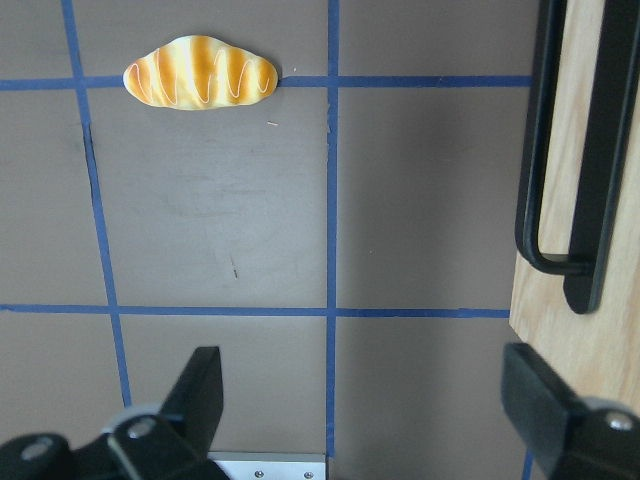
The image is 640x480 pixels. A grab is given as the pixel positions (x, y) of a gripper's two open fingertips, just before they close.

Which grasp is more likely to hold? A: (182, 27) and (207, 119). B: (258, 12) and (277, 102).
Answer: A

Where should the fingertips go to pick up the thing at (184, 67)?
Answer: [[191, 23], [207, 121]]

